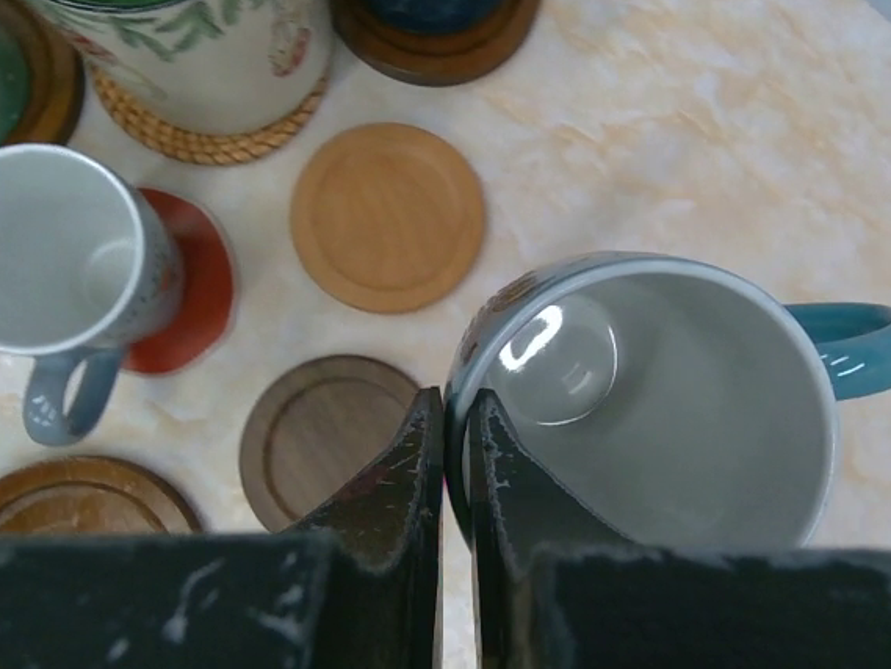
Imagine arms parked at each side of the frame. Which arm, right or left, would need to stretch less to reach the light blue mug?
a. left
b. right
b.
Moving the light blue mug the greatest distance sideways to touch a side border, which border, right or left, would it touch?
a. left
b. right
a.
